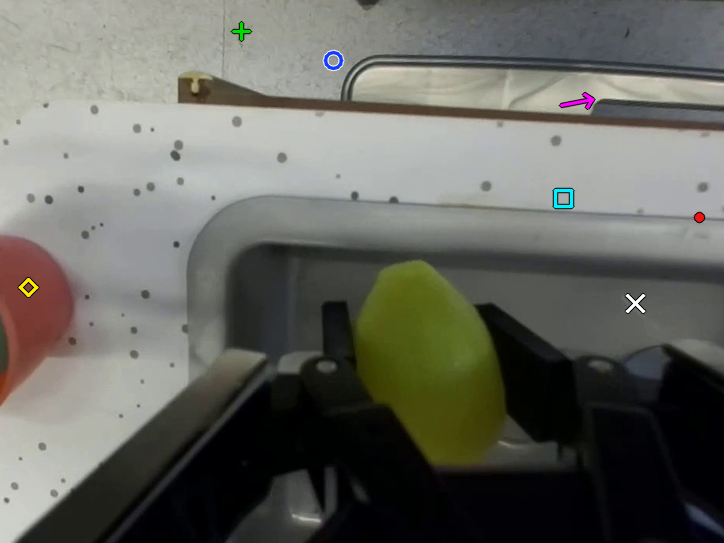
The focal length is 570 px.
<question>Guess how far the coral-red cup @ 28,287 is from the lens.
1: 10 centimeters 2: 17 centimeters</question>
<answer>2</answer>
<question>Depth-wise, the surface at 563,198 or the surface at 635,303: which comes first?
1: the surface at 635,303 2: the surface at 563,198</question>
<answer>2</answer>
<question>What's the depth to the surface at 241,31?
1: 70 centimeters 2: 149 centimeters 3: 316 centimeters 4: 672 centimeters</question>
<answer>1</answer>
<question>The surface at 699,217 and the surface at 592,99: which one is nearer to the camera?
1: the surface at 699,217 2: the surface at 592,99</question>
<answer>1</answer>
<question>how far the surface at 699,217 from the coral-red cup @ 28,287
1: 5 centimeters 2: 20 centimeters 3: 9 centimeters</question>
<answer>2</answer>
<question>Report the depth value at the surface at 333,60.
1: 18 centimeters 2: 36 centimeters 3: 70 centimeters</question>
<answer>3</answer>
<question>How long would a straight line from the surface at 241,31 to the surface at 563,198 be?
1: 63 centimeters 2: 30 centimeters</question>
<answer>1</answer>
